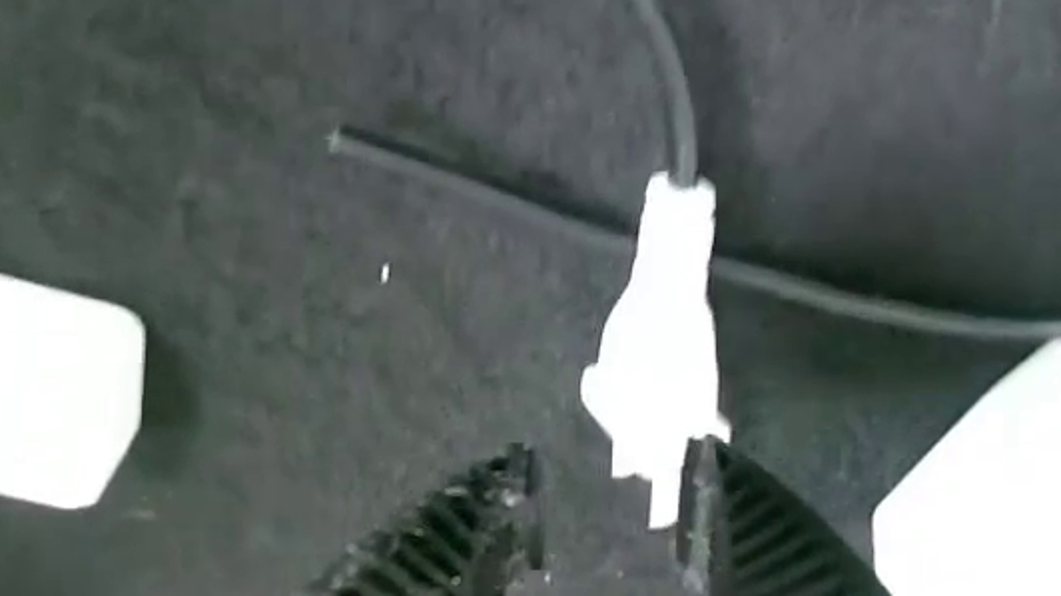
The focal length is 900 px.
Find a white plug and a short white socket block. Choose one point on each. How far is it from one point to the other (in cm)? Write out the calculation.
White plug: at (649, 391), depth: about 12.6 cm
Short white socket block: at (64, 353), depth: about 13.6 cm
Difference across the image: about 8.7 cm
Depth difference = 13.6 - 12.6 = 1.0 cm
Total distance = sqrt(difference across the image^2 + depth difference^2) = sqrt(8.7^2 + 1.0^2) = 8.8 cm
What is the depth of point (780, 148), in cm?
11.8
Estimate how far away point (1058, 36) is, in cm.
10.6
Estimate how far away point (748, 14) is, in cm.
10.7
